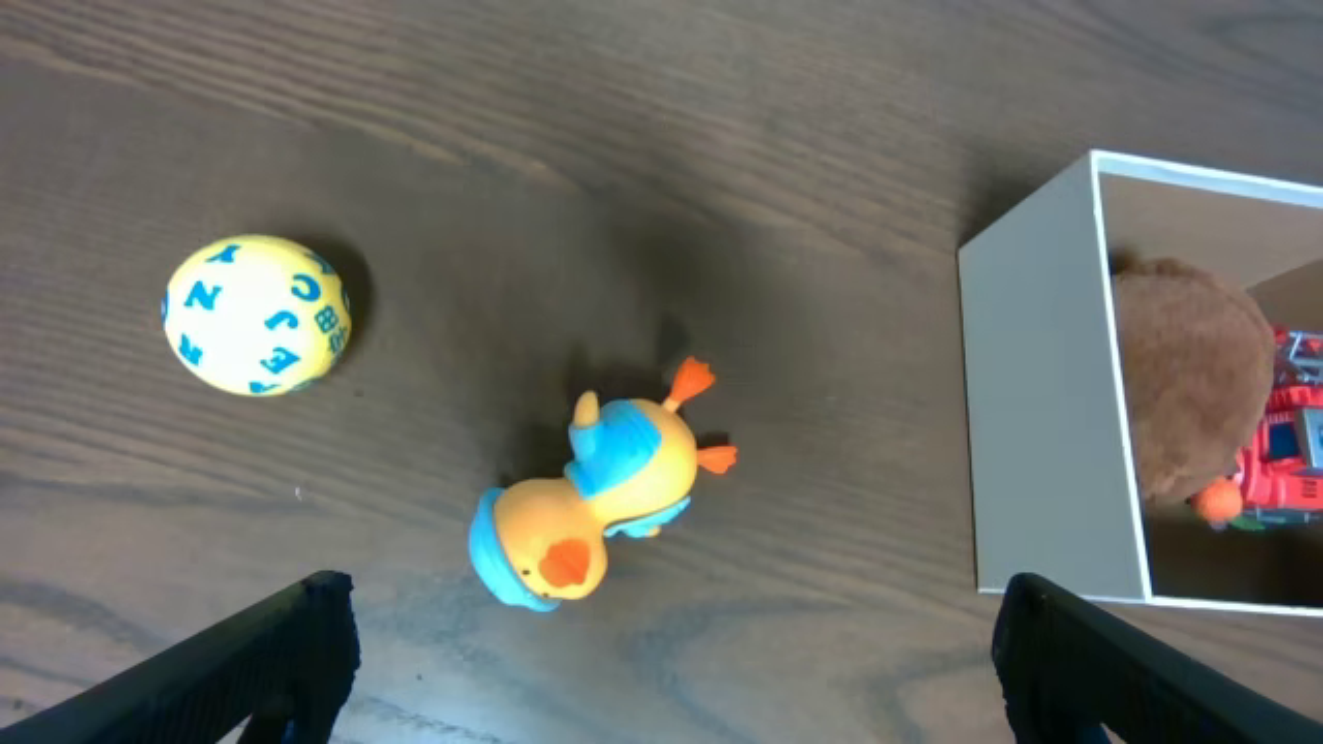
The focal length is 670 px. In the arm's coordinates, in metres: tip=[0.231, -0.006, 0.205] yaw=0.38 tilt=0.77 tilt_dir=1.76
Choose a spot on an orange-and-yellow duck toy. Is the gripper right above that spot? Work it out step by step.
Orange-and-yellow duck toy: at (548, 519)
Where the gripper would land: (585, 587)
Gap right in the picture ≈ -0.016 m
Gap up in the picture ≈ 0.026 m
Picture right, in the arm's axes = (cos(yaw), sin(yaw)) = (cos(0.38), sin(0.38)) = (0.929, 0.371)
Picture up, in the arm's axes = (-sin(yaw), cos(yaw)) = (-0.371, 0.929)
Move = gap right × picture right + gap up × picture up = -0.016 × (0.929, 0.371) + 0.026 × (-0.371, 0.929) = (-0.025, 0.018) m
New position = tip + move = (0.231, -0.006) + (-0.025, 0.018) = (0.206, 0.012) m
Length of the move = √((-0.025)² + 0.018²) = 0.031 m
Lined up (within 0.02 m)? 0.031 ≥ 0.02, so no
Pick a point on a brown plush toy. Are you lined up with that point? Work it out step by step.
Brown plush toy: at (1191, 327)
Where the gripper would land: (585, 587)
Gap right in the picture ≈ 0.257 m
Gap up in the picture ≈ 0.110 m
Picture right, in the arm's axes = (cos(yaw), sin(yaw)) = (cos(0.38), sin(0.38)) = (0.929, 0.371)
Picture up, in the arm's axes = (-sin(yaw), cos(yaw)) = (-0.371, 0.929)
Move = gap right × picture right + gap up × picture up = 0.257 × (0.929, 0.371) + 0.110 × (-0.371, 0.929) = (0.198, 0.198) m
New position = tip + move = (0.231, -0.006) + (0.198, 0.198) = (0.429, 0.192) m
Length of the move = √(0.198² + 0.198²) = 0.280 m
Lined up (within 0.02 m)? 0.280 ≥ 0.02, so no
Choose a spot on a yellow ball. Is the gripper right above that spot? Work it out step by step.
Yellow ball: at (255, 306)
Where the gripper would land: (585, 587)
Gap right in the picture ≈ -0.128 m
Gap up in the picture ≈ 0.098 m
Picture right, in the arm's axes = (cos(yaw), sin(yaw)) = (cos(0.38), sin(0.38)) = (0.929, 0.371)
Picture up, in the arm's axes = (-sin(yaw), cos(yaw)) = (-0.371, 0.929)
Move = gap right × picture right + gap up × picture up = -0.128 × (0.929, 0.371) + 0.098 × (-0.371, 0.929) = (-0.155, 0.044) m
New position = tip + move = (0.231, -0.006) + (-0.155, 0.044) = (0.076, 0.038) m
Length of the move = √((-0.155)² + 0.044²) = 0.161 m
Lined up (within 0.02 m)? 0.161 ≥ 0.02, so no
